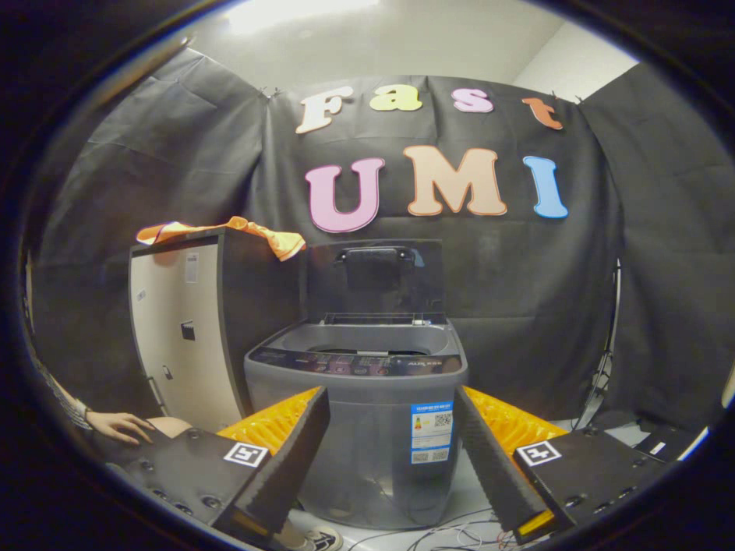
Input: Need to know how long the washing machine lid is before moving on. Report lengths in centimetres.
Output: From one end to the other, the washing machine lid is roughly 34.9 centimeters.
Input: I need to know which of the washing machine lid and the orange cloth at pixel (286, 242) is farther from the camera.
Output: Of the washing machine lid and the orange cloth at pixel (286, 242), the one sitting further away is the washing machine lid.
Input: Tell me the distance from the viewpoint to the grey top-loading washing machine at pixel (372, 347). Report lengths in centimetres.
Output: The range from the camera to the grey top-loading washing machine at pixel (372, 347) is 59.6 centimeters.
